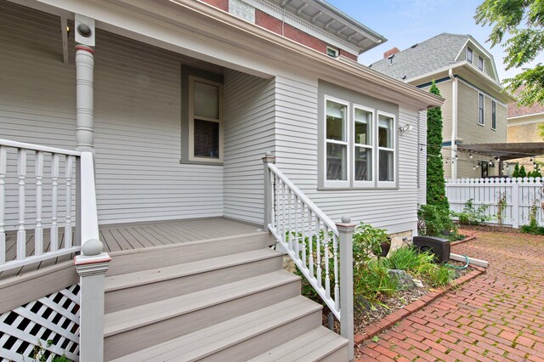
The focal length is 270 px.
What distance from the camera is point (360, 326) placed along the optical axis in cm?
300

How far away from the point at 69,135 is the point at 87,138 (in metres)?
1.69

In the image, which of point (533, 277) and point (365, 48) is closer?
point (533, 277)

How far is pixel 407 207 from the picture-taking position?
6438 mm

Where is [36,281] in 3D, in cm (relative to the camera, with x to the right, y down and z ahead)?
(-175, 75, 199)

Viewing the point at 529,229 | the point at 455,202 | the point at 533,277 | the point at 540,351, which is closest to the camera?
the point at 540,351

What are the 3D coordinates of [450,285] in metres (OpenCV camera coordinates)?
(2.78, 1.62, 4.18)

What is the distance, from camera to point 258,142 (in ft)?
14.3

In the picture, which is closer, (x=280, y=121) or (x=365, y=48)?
(x=280, y=121)

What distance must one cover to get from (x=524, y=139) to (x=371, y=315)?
80.8ft

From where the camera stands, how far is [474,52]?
43.6ft

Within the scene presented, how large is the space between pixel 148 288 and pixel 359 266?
235cm

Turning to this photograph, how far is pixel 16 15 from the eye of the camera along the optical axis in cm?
364

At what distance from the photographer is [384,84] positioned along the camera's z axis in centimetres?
536

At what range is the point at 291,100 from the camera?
4285mm

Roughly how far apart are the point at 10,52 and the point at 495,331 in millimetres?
6905

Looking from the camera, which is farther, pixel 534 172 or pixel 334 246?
pixel 534 172

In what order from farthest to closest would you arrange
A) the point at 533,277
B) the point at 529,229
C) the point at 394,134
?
the point at 529,229 → the point at 394,134 → the point at 533,277

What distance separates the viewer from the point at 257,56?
3.91 meters

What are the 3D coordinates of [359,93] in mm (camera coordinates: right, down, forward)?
(1737, -1737, 5285)

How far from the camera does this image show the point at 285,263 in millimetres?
3631

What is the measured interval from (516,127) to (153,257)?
26905mm

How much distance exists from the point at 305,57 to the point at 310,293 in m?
3.41
